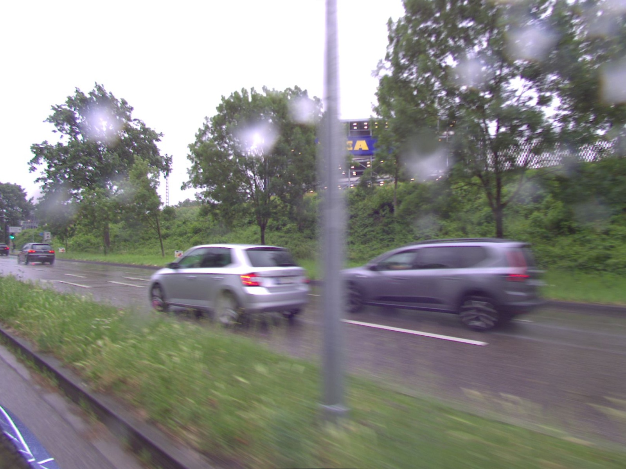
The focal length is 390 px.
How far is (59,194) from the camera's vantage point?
4821 cm

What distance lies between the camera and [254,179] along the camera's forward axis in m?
24.1

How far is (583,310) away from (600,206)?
8.46 metres

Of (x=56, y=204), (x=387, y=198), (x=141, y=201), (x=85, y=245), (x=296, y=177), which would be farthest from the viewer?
(x=85, y=245)

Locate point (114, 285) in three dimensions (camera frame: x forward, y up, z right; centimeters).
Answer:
(1524, -189, -762)

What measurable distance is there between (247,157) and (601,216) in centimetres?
1823

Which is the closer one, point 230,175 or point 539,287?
point 539,287

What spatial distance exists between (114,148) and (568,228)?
50305 mm

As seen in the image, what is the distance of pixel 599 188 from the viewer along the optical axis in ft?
42.1

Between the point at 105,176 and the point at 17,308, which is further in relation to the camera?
the point at 105,176

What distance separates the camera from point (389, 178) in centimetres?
2723

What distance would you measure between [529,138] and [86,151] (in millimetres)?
49532

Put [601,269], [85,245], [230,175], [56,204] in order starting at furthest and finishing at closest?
[85,245], [56,204], [230,175], [601,269]

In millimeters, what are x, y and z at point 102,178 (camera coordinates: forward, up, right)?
(54125, 7451, -28701)

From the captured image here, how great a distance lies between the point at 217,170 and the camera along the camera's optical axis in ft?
81.2

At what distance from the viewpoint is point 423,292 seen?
7602 millimetres

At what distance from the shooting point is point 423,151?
13.0 metres

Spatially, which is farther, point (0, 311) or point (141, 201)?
point (141, 201)

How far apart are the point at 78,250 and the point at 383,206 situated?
49601 mm

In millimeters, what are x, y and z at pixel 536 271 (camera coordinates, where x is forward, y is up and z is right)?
(6235, -577, 3638)

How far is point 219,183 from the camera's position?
963 inches

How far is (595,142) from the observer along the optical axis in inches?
453

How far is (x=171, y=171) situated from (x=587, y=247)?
62.1 metres
